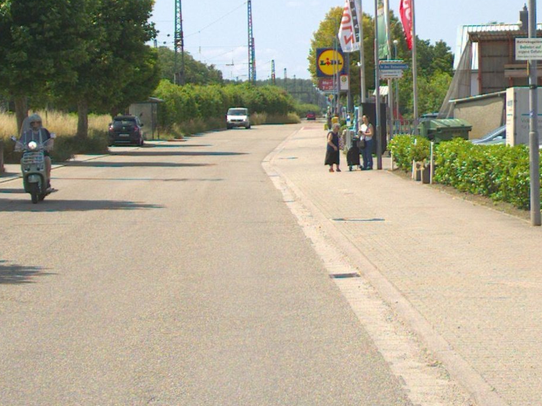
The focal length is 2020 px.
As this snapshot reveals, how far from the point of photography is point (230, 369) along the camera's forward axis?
1236cm

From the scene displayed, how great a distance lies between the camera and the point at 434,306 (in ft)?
52.2

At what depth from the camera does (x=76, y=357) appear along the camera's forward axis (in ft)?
42.6

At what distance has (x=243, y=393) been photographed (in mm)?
11192

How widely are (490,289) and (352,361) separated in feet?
16.2

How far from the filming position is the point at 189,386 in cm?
1153

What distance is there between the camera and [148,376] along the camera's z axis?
39.1 ft

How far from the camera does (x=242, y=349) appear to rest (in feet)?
44.4

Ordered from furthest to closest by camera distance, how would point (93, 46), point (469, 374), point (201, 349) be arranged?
point (93, 46), point (201, 349), point (469, 374)

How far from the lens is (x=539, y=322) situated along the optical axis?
14650 mm

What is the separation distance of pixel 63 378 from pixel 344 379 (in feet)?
5.39

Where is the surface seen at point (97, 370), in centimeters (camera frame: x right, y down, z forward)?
(-105, 101, 1232)

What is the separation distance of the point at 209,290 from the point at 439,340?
483cm

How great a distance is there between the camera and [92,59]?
72.9m

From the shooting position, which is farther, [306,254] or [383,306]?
[306,254]

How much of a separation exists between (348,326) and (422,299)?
65.0 inches

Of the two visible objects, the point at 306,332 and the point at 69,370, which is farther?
the point at 306,332

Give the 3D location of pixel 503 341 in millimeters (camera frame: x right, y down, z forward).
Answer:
(1535, 910, 13357)

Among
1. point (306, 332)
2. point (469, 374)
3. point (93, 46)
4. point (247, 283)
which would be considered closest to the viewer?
point (469, 374)

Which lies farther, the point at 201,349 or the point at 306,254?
the point at 306,254

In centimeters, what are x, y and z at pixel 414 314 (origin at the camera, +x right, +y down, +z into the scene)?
(111, 86, 1564)

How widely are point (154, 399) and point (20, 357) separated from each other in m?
2.20

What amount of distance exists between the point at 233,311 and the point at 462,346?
332 centimetres
